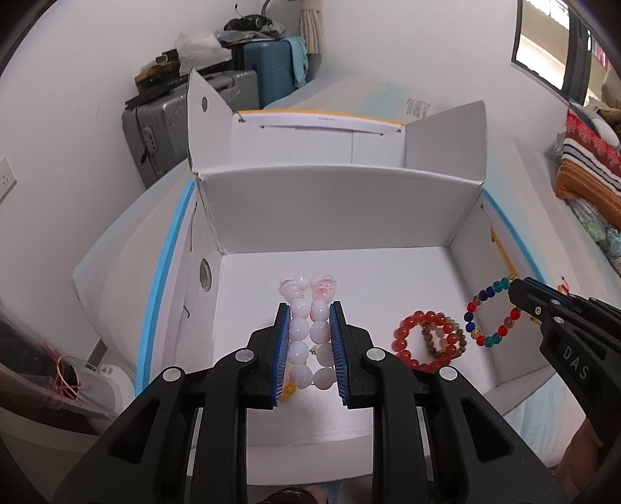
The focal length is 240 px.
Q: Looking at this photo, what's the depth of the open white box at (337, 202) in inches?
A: 9.6
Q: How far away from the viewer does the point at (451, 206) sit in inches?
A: 10.2
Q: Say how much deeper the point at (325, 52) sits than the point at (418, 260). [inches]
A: 23.8
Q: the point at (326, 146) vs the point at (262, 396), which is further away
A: point at (326, 146)
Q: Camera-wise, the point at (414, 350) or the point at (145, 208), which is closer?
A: point at (414, 350)
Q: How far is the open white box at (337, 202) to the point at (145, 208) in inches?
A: 14.4
